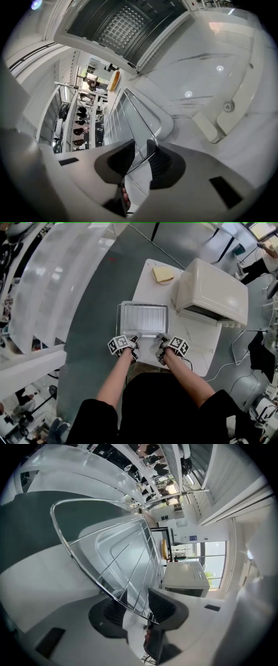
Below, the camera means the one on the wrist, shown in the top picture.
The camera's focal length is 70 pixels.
Operator: Based on this photo, what's the distance between the spot at [148, 168] and the rack at [126, 122]? Measure in centimetres. Use a full sentence.
Robot: The Euclidean distance from the spot at [148, 168] to the rack at [126, 122] measures 15.0 cm.
Operator: Is the spot at [153, 105] located more distant from the camera compared to the rack at [126, 122]?
Robot: No
Operator: Let me know the depth of the spot at [124, 104]. Measure in centimetres. Use a full sentence.
Robot: The z-distance from the camera to the spot at [124, 104] is 25.1 cm.
Operator: In terms of distance from the camera, by what margin does the spot at [142, 63] exceed the spot at [110, 59]? Measure in centimetres. Use a full sentence.
Robot: Relative to the camera, the spot at [142, 63] is deeper than the spot at [110, 59] by 3.1 cm.
Operator: How far is the spot at [102, 116] from me, looking through this camera? Measure in centimetres. Use a full sentence.
Robot: The camera sees the spot at [102, 116] at a depth of 184.8 cm.
